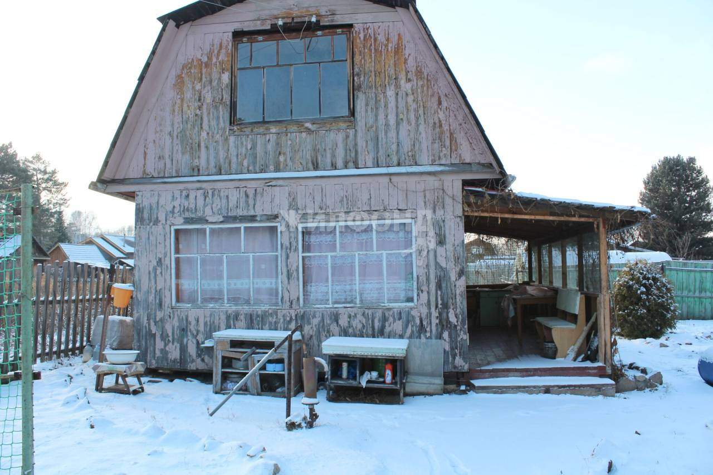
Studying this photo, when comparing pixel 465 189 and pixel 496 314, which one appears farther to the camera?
pixel 496 314

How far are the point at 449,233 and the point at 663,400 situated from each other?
143 inches

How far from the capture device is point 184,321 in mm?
7434

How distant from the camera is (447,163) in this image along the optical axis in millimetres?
6957

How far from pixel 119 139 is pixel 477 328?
8691 mm

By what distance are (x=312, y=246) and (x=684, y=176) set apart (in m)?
28.4

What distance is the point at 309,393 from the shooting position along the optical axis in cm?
542

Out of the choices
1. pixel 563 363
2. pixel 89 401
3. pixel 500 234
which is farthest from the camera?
pixel 500 234

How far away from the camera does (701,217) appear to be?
27.0 metres

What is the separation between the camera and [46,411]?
5527 millimetres

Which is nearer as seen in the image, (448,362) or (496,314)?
(448,362)

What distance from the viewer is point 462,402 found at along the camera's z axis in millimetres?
6254

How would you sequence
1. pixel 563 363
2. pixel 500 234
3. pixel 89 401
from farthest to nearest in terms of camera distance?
1. pixel 500 234
2. pixel 563 363
3. pixel 89 401

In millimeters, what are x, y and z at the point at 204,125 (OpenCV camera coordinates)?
(-2413, -1774, 7523)

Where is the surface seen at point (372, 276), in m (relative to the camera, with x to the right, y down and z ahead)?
(0.25, 0.58, 7.11)

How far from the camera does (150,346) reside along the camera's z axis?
24.7 feet

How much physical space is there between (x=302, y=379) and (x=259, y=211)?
2599 mm

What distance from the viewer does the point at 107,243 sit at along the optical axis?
121 feet

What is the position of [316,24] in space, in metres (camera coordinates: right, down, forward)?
(-0.62, -3.30, 7.37)

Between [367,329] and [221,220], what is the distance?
9.21 ft

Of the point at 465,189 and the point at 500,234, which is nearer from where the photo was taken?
the point at 465,189

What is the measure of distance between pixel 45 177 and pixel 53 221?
351 cm

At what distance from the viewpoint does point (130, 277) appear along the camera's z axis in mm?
10148
